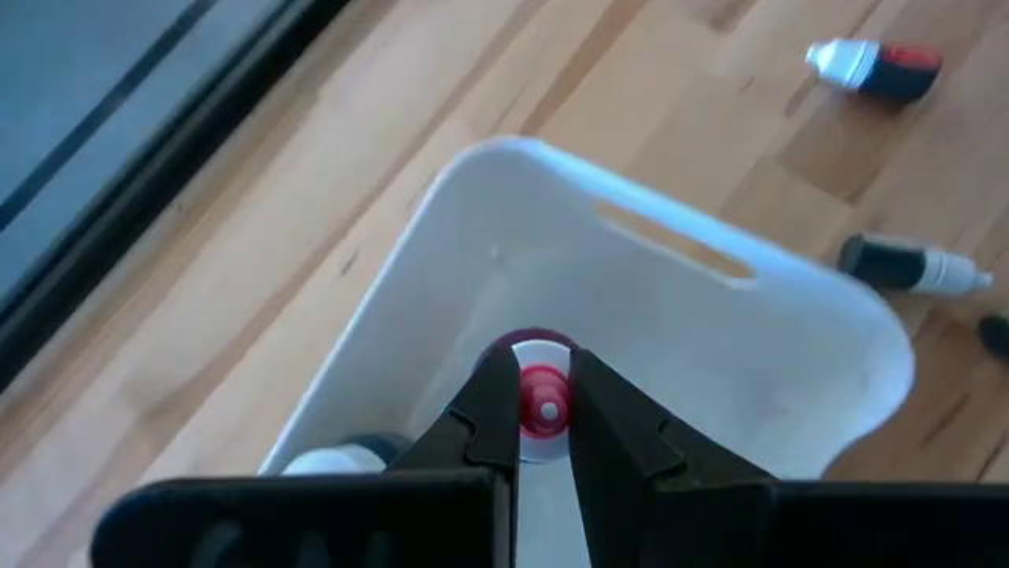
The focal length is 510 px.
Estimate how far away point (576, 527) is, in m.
0.20
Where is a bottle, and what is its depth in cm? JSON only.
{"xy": [891, 71], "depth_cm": 21.4}
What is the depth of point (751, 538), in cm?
4.1
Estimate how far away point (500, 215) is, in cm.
19.1
